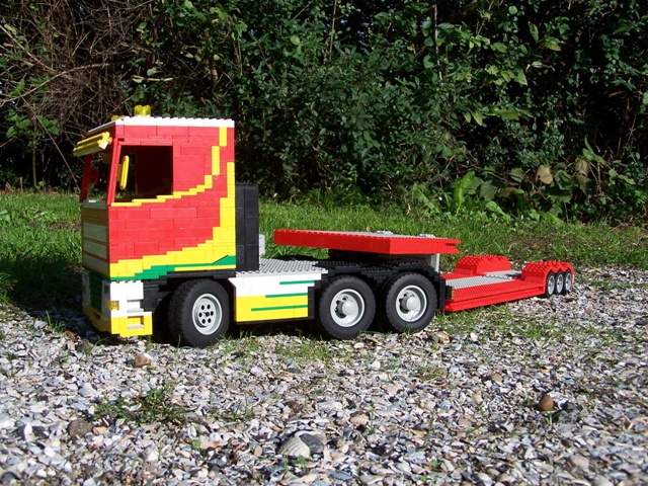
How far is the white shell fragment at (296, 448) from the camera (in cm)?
49.7
